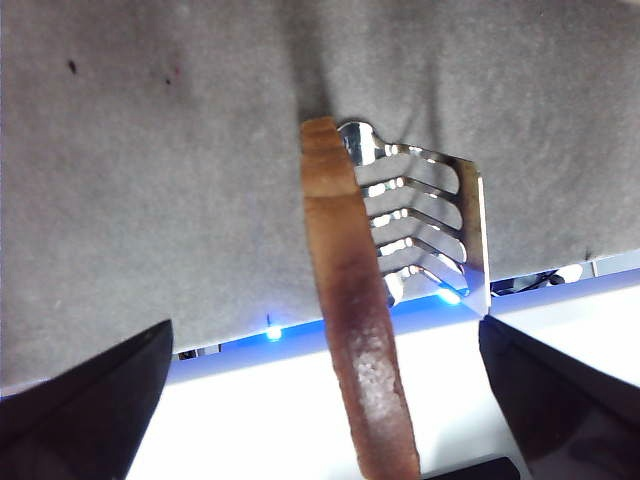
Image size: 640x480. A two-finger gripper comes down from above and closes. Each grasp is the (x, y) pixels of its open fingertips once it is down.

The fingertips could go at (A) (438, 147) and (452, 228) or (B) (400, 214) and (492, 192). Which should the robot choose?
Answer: B

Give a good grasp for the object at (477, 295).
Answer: [[410, 243], [490, 214]]

